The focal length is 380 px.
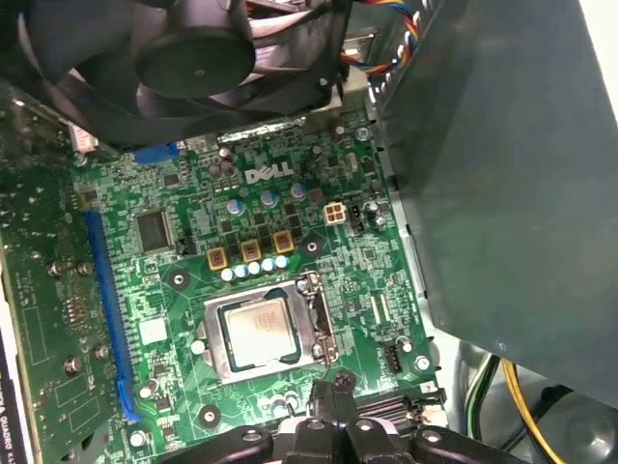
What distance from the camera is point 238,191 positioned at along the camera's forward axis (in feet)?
0.707

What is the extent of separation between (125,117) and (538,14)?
5.37 inches

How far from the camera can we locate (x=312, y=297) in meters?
0.210

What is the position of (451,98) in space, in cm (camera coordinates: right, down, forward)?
(5.3, -5.1, 14.1)

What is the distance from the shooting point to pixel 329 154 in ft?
0.720

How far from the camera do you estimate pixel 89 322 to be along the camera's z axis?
0.179 meters

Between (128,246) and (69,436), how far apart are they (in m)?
0.096

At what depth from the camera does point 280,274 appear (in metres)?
0.212

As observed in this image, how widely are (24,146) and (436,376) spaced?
0.237 metres

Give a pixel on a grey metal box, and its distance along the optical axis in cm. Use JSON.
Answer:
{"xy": [502, 193], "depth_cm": 12.3}

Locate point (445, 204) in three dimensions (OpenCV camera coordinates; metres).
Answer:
(0.060, -0.014, 0.168)

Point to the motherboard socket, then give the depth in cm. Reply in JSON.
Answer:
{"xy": [319, 324], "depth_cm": 20.9}

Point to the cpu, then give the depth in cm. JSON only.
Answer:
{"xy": [259, 332], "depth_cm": 20.4}

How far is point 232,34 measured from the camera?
0.108m

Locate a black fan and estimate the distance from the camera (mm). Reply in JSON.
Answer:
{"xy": [213, 58], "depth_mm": 114}

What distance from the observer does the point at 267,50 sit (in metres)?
0.164

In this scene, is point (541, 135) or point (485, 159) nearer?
point (541, 135)

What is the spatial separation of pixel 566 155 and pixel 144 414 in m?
0.221

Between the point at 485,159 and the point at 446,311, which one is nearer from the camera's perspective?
the point at 485,159

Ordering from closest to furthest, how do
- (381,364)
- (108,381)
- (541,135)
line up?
(541,135), (108,381), (381,364)

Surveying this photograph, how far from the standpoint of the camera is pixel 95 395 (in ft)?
0.560
